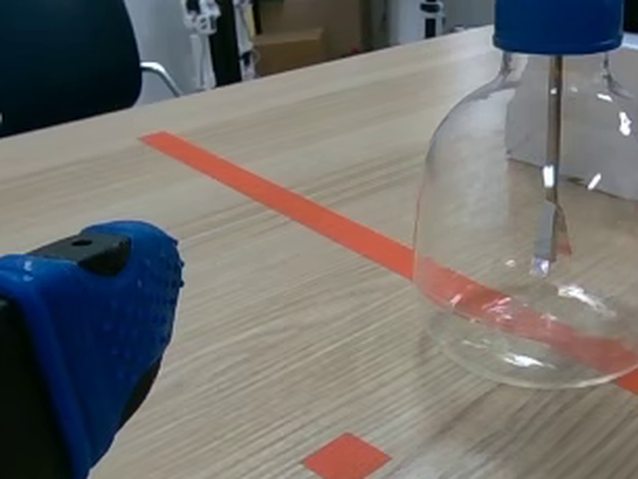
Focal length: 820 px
### How much farther from the camera is point (303,73) than point (563,269)?
a. 30 inches b. 17 inches
b.

### Is it more than 20 inches from the camera to point (563,167)?
a. No b. Yes
a.

### what is distance of point (420,411) to the camera
a. 7 inches b. 27 inches c. 11 inches d. 17 inches
c.

